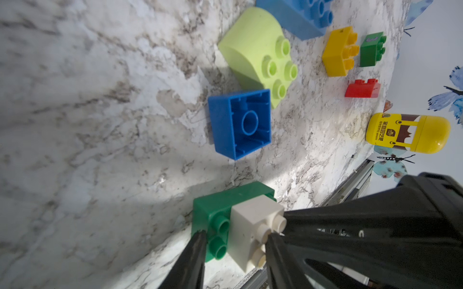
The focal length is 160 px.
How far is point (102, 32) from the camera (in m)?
0.062
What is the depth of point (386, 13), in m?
0.311
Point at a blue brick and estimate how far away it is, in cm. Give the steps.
Location: (238, 110)
Endpoints: (212, 129), (270, 121)
Span in the image = √((270 − 212)² + (129 − 121)²) = 59 px
Real span ≈ 3.6 cm
Distance = focal length × real span ÷ span in the image = 160 × 3.6 ÷ 59 = 9.8 cm
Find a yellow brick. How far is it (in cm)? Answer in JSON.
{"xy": [341, 49], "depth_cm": 16.5}
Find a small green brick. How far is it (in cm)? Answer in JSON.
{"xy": [372, 49], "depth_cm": 24.3}
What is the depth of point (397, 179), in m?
0.546
